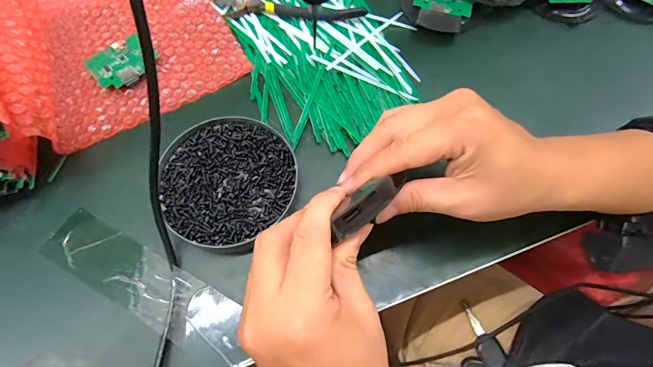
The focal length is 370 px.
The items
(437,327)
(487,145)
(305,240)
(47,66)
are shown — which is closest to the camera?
(305,240)

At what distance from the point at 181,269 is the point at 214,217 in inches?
1.84

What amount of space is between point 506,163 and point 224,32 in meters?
0.304

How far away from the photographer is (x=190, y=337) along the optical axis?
26.8 cm

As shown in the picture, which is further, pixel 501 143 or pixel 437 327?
pixel 437 327

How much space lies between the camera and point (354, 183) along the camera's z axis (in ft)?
0.793

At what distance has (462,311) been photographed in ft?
1.405

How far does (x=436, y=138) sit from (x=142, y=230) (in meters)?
0.240

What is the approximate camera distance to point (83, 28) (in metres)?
0.383

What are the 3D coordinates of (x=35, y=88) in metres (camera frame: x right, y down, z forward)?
(-0.237, -0.078, 0.299)

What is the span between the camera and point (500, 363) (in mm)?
394

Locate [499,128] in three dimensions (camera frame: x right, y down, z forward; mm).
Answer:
(104, -33, 222)

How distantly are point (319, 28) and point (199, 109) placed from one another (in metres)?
0.146

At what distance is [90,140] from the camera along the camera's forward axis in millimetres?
330

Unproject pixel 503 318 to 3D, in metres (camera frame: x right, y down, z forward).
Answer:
(0.202, 0.155, 0.421)

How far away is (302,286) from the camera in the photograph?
0.179m

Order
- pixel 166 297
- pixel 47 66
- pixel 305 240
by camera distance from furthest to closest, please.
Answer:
pixel 47 66
pixel 166 297
pixel 305 240

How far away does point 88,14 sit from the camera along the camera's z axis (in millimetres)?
389

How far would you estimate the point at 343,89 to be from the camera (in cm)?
35.4

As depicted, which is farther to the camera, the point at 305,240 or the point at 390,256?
the point at 390,256

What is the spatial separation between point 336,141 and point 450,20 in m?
0.175

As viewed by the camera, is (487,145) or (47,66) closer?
(487,145)

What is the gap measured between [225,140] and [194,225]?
3.03 inches
